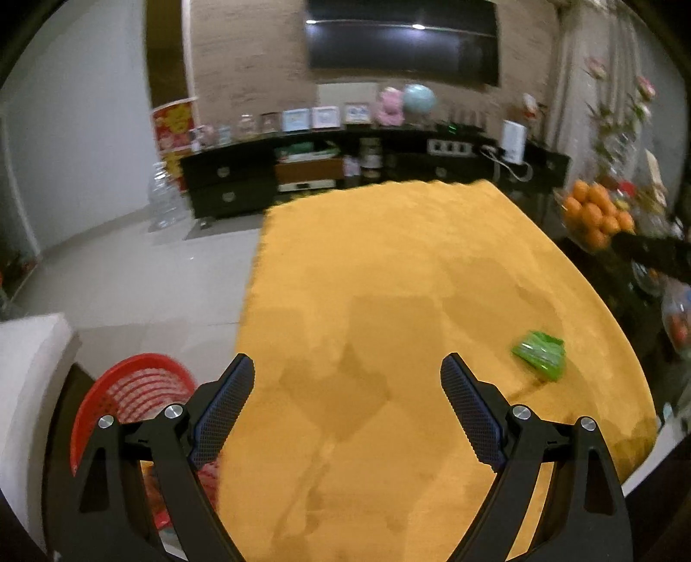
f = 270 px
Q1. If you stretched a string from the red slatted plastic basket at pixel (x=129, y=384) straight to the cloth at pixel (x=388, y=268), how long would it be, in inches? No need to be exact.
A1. 15

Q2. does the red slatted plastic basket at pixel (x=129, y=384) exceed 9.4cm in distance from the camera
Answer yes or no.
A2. Yes.

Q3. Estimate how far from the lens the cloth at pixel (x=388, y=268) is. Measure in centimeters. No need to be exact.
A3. 35

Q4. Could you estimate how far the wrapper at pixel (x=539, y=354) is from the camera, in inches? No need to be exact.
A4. 8

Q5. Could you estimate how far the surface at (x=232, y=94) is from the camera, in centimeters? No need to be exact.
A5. 124

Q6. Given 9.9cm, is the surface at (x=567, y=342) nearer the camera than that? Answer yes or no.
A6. No.

